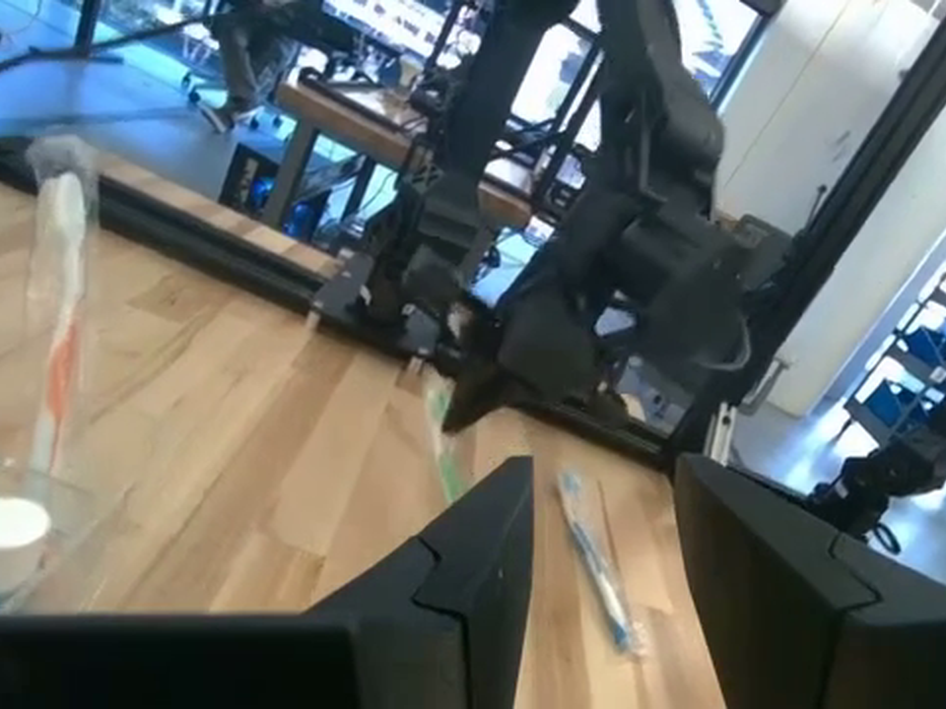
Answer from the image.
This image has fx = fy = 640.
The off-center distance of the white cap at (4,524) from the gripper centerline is 18 centimeters left.
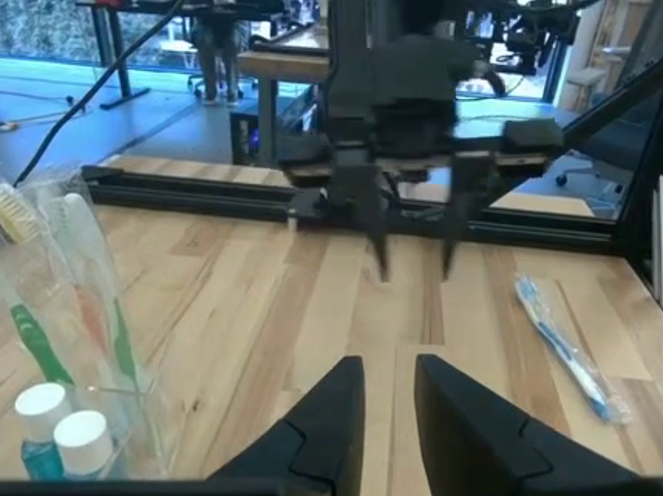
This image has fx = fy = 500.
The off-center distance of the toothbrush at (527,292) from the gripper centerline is 17 centimeters right.
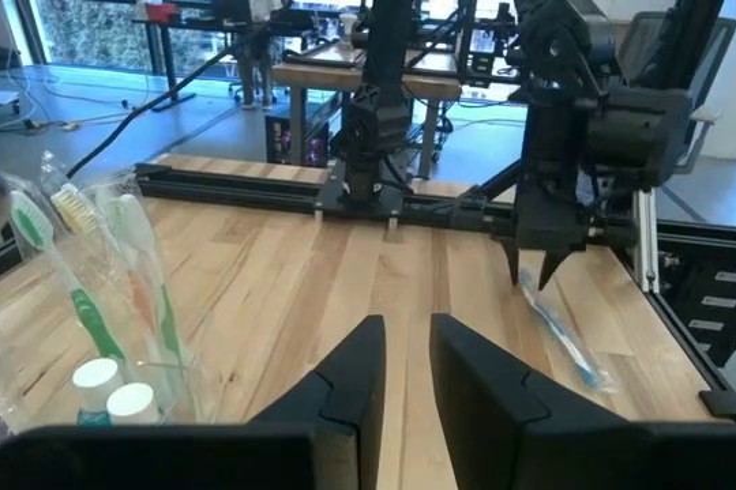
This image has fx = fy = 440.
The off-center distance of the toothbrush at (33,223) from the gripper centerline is 19 centimeters left.
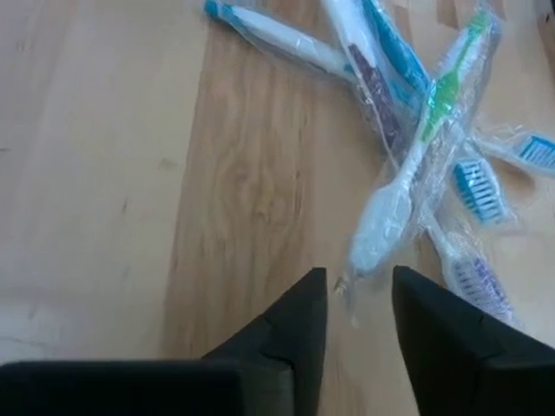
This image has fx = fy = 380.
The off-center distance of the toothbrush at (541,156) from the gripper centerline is 9 centimeters right.
